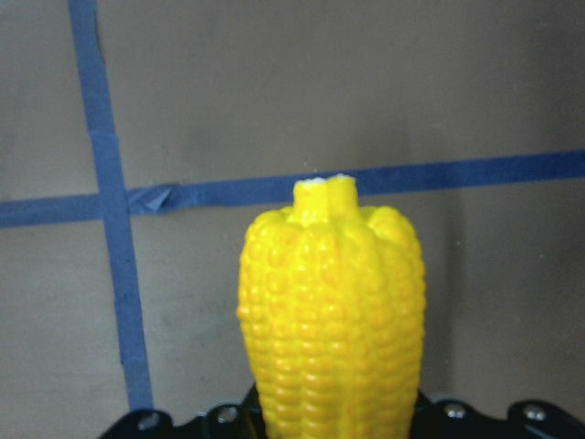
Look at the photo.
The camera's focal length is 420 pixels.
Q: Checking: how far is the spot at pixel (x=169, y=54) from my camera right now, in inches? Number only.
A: 6.0
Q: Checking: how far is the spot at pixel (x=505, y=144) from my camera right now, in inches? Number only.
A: 6.2
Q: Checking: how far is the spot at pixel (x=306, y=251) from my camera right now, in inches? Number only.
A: 3.7
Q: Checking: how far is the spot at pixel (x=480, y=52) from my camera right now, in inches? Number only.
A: 6.0
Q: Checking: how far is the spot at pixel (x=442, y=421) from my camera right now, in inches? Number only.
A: 4.2
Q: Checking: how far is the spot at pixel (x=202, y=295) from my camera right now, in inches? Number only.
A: 6.5
